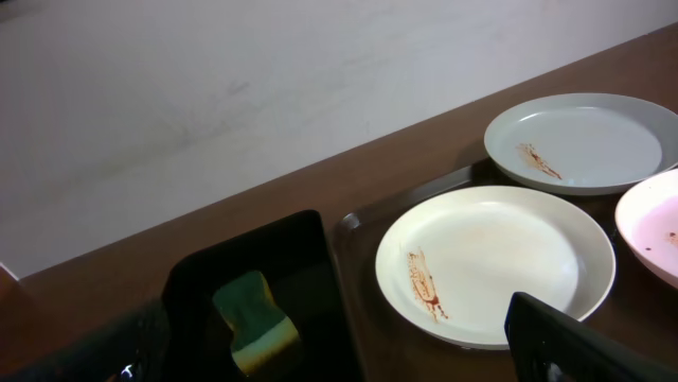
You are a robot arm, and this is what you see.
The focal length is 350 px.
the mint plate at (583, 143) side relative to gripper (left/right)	Right
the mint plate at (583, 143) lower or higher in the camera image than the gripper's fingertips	Higher
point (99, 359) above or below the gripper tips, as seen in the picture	Below
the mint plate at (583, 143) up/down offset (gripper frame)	Down 0.05 metres
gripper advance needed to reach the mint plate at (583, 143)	0.31 metres
